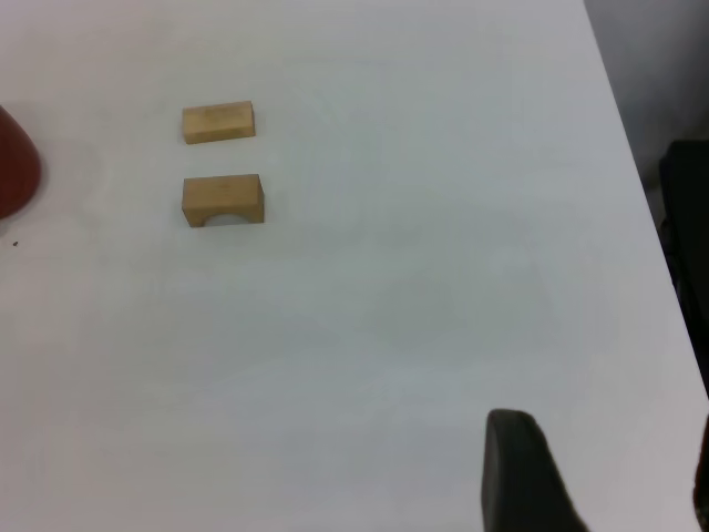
Please tell me the depth of the arched block at 223,200 as seen from the camera. (in meters) Round it. Leave out the unit.
0.54

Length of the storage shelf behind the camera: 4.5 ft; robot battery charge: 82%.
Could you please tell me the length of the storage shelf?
The storage shelf is 4.5 ft long.

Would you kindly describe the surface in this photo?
It is a smooth, pale surface that looks like a white tabletop.

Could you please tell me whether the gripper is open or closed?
The gripper appears to be open.

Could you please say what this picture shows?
The picture shows two tan, wood-like blocks, one with an arched cutout, on a whitish surface, with part of a rounded reddish-brown object at the left edge and dark gripper fingers at the lower right.

I'm trying to figure out if the spot at 526,53 or the spot at 355,330 is closer to the camera. Which?
spot at 355,330

